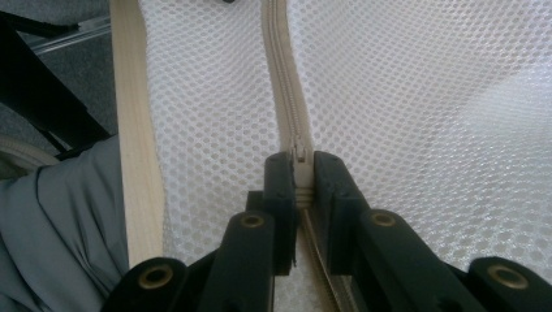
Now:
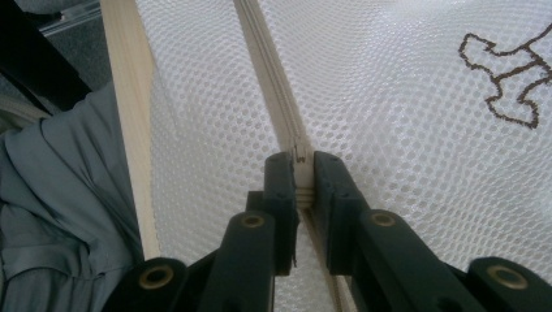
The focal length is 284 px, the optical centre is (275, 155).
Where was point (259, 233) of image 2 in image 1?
on the gripper
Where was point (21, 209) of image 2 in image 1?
[1, 296]
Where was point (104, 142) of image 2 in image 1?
[105, 212]
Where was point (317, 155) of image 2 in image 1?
on the gripper
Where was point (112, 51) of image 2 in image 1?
[121, 118]
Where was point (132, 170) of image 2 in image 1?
hidden
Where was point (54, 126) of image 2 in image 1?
[50, 185]
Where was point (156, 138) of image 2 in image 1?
hidden
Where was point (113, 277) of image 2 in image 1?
out of view
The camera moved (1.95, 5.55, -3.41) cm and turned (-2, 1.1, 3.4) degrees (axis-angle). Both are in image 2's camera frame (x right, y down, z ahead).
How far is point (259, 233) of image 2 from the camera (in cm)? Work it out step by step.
Same point in image 1: it moves with the camera, so can't triangulate
Estimated depth ≈ 6.4 cm
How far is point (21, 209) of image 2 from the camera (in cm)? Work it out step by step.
Same point in image 1: (1, 296)
Lens distortion: small
With the camera's turn undone = (1, 296) rotated by (2, -1.1, -3.4) degrees = (4, 302)
Shift in y = 302 - 209 = 93 px
Pixels from centre = 302 - 155 = 147 px
Depth = (focal length × move down - pixels from centre × move ahead) / shift = (284 × 5.55 - 147 × (-3.41)) / 93 = (1576.2 - (-501.27)) / 93 = 2077.47 / 93 = 22.3 cm
